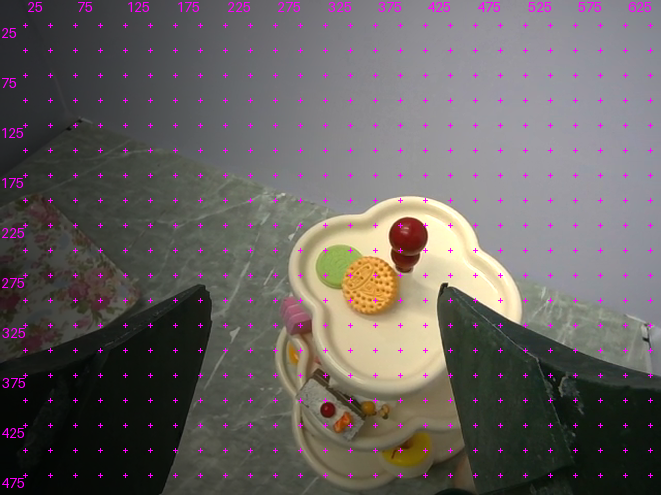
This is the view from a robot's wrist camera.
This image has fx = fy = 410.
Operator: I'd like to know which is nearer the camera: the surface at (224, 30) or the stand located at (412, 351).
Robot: stand located at (412, 351)
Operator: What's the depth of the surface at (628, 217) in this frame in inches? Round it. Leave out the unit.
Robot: 22
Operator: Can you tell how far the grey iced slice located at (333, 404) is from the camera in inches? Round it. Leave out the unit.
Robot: 14
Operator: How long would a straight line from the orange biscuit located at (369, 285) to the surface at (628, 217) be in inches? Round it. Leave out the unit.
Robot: 18
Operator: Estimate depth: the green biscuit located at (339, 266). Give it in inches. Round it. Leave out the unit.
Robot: 15
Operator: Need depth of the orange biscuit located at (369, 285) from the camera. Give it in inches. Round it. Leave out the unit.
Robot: 13
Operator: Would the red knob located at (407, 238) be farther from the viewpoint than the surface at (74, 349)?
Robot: Yes.
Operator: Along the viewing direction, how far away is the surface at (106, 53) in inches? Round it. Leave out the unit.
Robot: 27
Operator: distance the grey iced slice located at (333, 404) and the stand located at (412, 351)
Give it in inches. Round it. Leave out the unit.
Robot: 4
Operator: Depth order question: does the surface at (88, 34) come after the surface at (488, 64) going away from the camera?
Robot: Yes.
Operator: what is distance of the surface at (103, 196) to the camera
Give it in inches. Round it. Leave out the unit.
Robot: 28
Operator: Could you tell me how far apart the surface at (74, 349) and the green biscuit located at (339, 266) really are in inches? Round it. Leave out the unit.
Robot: 11
